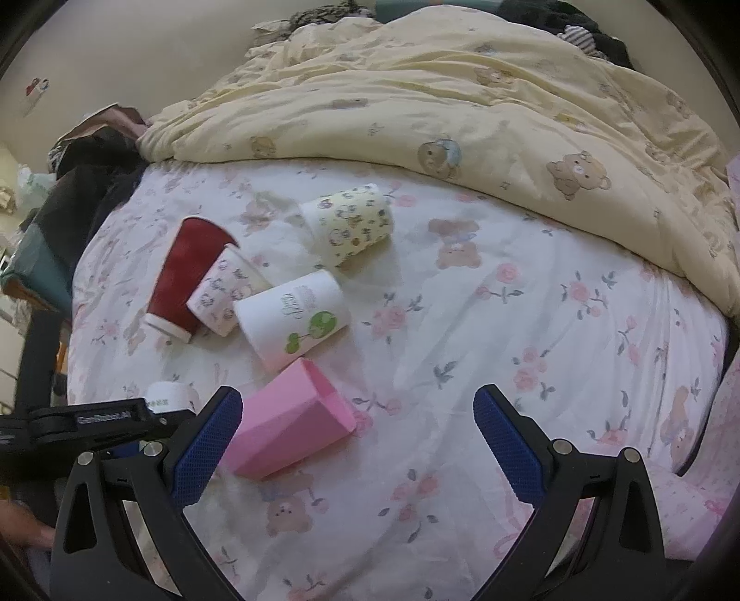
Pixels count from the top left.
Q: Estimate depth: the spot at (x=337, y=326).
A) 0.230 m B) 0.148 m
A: A
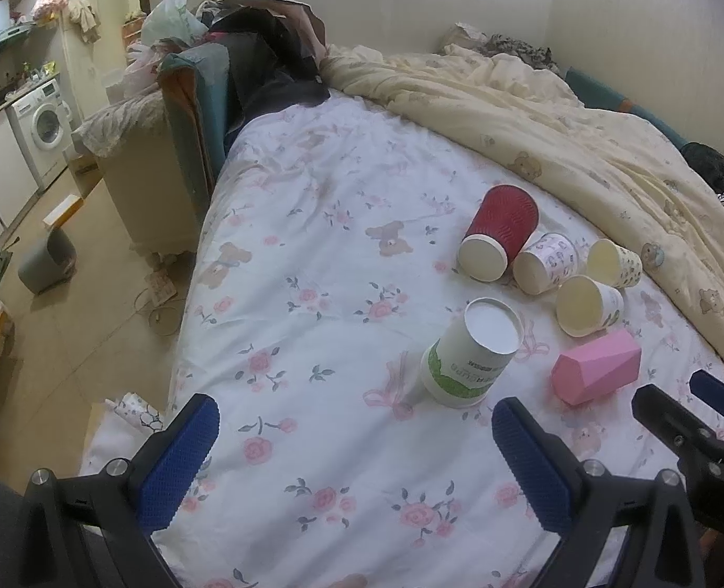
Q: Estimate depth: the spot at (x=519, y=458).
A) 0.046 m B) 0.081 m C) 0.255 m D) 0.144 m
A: B
